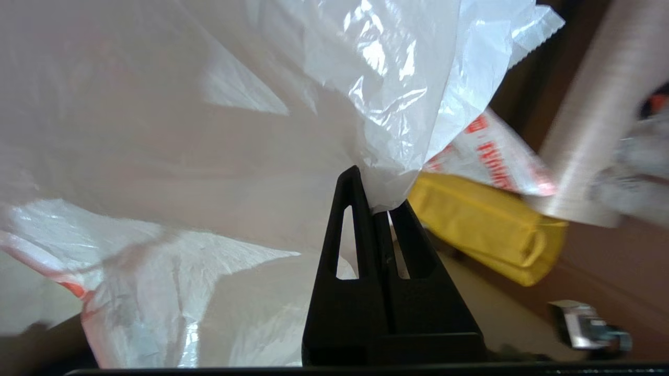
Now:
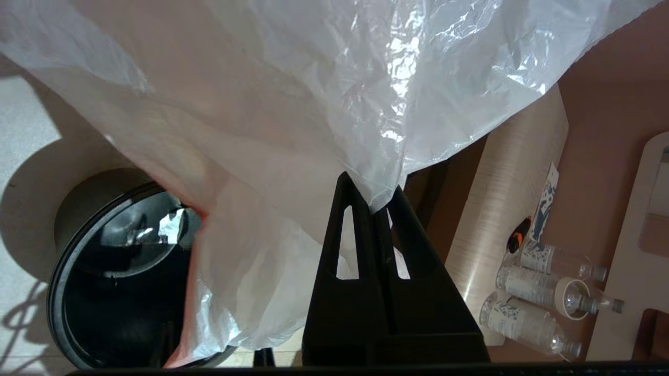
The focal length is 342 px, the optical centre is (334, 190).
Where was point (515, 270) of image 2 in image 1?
[645, 139]
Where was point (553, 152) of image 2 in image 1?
out of view
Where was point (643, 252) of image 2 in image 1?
out of view
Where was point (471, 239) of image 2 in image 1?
[587, 103]
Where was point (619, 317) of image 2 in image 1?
out of view
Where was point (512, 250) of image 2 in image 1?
[644, 115]
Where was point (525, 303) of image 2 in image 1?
[652, 176]
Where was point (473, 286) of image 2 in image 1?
[584, 156]
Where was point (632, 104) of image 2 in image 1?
out of view
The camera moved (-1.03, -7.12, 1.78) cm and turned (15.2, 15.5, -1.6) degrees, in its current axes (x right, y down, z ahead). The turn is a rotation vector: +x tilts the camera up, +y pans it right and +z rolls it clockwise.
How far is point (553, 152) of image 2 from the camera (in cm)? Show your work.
In image 1: out of view, so can't triangulate
Depth by eye: about 91.2 cm
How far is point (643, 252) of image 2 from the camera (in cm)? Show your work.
In image 1: out of view, so can't triangulate
Depth by eye: about 79.6 cm
